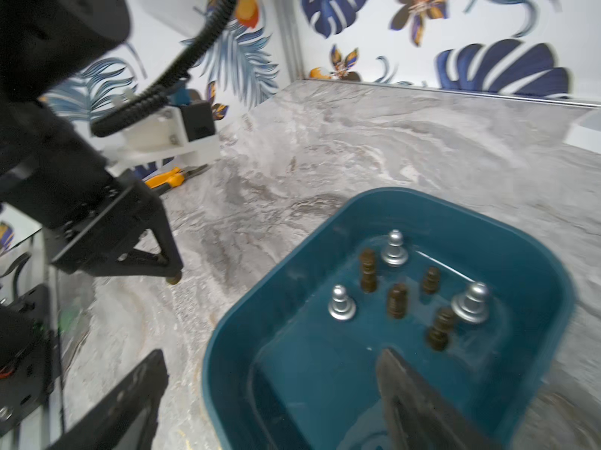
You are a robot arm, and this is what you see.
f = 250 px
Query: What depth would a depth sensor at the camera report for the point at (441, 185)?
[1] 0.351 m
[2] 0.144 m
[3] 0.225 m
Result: [1]
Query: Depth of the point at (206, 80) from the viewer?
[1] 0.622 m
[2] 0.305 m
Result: [1]
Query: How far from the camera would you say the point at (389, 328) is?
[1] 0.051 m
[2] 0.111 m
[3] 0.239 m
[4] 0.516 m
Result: [3]
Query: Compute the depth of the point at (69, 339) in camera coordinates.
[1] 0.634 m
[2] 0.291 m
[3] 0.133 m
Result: [2]
